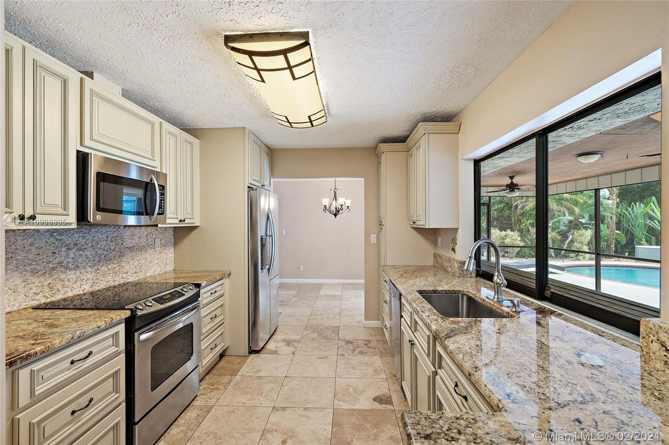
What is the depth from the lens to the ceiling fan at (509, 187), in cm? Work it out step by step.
Opposite edges: (486, 193), (514, 175)
True size across the line of sight ≈ 29.2 cm
Apparent size = √((514 - 486)² + (193 - 175)²) = 33 px
Focal length ≈ 310 px
Distance = focal length · true size / apparent size = 310 · 29.2 / 33 = 274.3 cm
